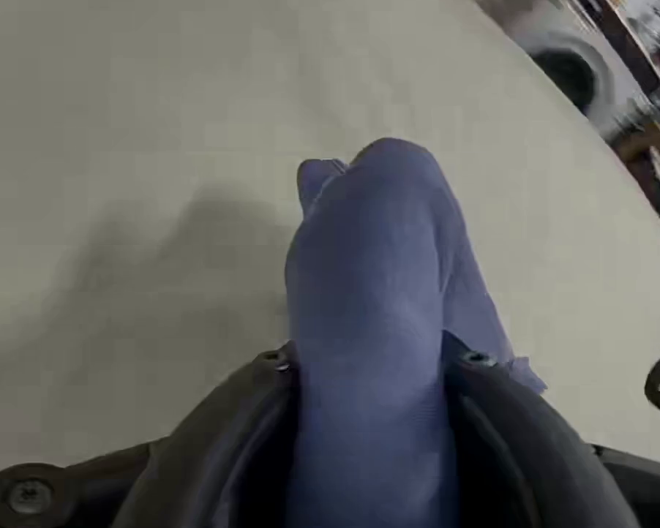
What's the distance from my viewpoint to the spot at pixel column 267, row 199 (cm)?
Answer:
21.6 centimetres, roughly.
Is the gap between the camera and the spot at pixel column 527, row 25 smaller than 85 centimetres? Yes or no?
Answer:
no
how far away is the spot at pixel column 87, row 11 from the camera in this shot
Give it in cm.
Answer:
17.4 centimetres.
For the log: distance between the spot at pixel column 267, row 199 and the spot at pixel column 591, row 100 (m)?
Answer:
About 1.512 metres, straight-line.
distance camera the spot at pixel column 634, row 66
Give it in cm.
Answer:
It's 105.3 centimetres away.
